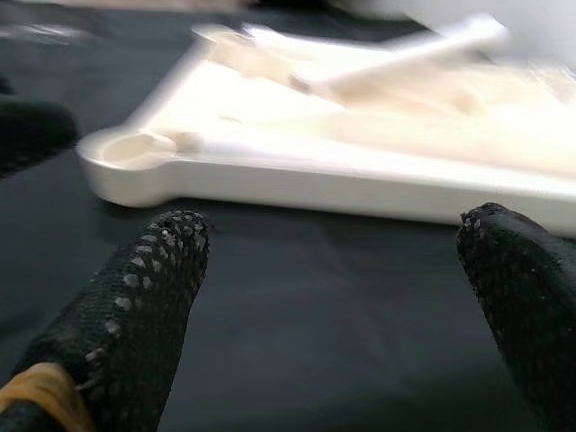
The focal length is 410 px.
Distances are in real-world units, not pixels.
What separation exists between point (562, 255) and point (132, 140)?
0.28 m

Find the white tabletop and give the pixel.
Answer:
(397, 122)

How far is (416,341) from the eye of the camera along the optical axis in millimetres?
222

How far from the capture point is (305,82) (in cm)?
41.3

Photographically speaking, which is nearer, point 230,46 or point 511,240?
point 511,240

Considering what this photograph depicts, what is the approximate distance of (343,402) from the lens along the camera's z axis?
19.8cm

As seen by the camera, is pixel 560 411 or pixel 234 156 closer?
pixel 560 411

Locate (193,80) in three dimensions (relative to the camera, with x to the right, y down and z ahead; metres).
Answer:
(-0.096, -0.139, 0.414)

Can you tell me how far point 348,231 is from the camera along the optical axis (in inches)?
11.14

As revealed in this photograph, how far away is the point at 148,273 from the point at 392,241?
0.23 metres

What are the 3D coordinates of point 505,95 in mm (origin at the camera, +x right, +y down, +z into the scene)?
(261, -145, 477)

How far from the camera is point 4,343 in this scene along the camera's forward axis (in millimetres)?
204

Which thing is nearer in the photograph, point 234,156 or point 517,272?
point 517,272

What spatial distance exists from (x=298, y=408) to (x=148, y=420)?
144 millimetres

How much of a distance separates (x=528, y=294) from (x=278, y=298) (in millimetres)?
175

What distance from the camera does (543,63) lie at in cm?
58.3

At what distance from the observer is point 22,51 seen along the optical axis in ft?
1.60

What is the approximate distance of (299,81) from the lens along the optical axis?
0.42 meters
